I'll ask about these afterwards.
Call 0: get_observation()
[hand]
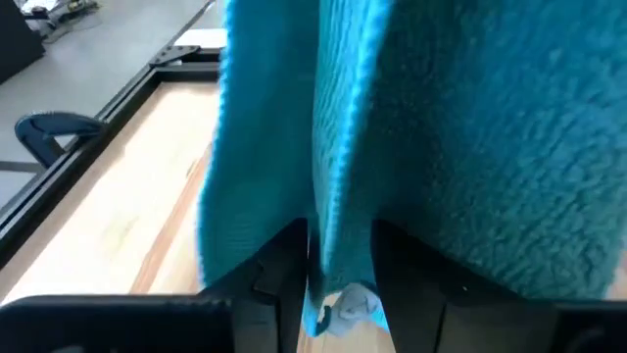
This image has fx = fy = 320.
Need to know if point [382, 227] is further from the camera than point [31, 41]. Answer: nope
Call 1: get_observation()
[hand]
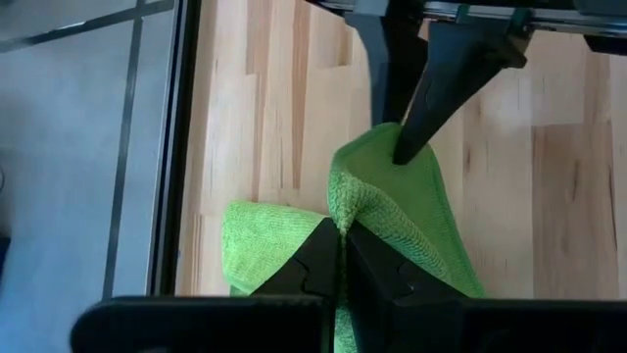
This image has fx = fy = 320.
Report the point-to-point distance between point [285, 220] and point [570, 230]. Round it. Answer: 20 cm
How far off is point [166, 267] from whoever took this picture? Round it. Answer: Approximately 32 cm.
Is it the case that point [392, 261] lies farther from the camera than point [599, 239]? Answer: nope
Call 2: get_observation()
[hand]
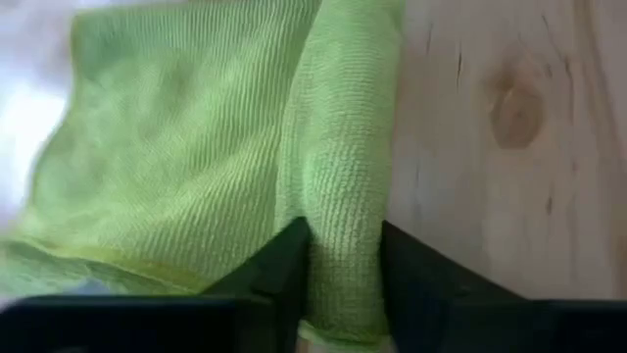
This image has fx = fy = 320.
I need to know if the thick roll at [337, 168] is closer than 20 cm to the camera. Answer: yep
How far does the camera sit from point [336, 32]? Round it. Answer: That's 12 cm.
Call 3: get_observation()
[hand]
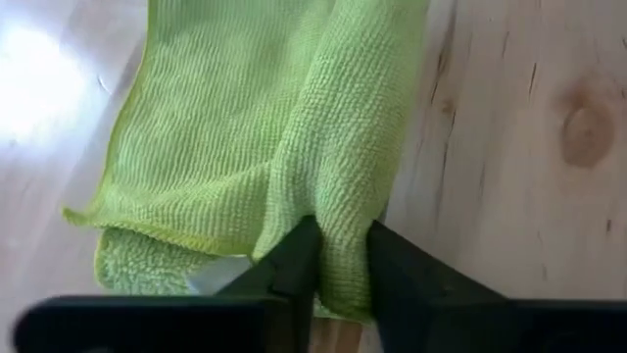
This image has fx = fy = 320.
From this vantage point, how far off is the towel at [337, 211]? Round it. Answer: It's roughly 9 cm from the lens.
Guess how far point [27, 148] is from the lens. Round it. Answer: The camera is 12 cm from point [27, 148].
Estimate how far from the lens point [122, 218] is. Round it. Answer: It's roughly 11 cm from the lens.
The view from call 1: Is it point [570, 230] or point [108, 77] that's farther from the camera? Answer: Point [108, 77] is more distant.
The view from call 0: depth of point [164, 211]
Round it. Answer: It's roughly 28 cm from the lens.
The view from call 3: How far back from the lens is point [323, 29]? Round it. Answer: 12 cm from the camera.
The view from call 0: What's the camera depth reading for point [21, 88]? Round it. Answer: 209 cm or so.
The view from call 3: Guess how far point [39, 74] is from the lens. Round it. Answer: Its depth is about 13 cm.
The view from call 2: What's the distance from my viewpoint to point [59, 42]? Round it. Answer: The depth is 17 cm.
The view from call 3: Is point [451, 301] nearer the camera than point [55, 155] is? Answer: yep
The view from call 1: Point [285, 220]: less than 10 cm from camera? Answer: nope
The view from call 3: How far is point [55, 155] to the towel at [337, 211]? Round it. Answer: It comes to 11 cm.
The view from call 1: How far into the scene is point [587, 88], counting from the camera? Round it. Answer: Around 20 cm.
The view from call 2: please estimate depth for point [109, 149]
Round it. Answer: It's 15 cm away.
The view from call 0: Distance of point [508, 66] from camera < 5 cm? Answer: nope
